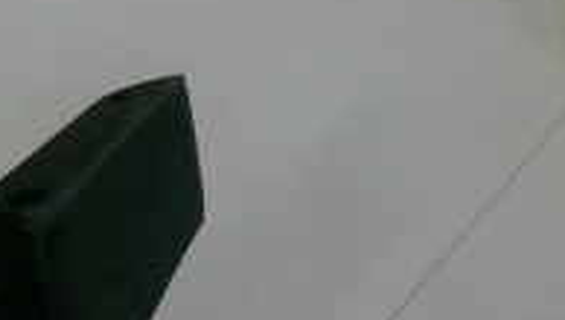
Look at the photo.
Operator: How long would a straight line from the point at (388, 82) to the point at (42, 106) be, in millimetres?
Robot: Around 127 millimetres
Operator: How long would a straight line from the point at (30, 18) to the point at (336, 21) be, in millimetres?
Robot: Around 118 millimetres
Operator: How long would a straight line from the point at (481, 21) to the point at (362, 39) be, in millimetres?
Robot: Around 57 millimetres
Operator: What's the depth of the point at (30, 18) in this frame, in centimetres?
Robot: Around 26.8 centimetres
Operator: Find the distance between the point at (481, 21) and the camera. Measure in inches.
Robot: Around 10.8 inches
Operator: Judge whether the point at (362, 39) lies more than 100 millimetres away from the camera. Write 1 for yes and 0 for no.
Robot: 1
